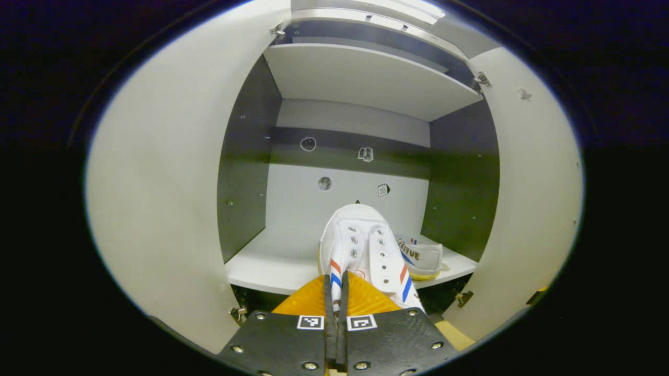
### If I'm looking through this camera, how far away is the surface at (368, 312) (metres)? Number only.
0.069

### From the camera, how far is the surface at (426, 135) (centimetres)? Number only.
34.3

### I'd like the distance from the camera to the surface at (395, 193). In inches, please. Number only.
13.8

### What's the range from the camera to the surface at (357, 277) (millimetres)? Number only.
116

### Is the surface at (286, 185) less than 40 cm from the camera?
yep

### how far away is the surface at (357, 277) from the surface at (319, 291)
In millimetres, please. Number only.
35

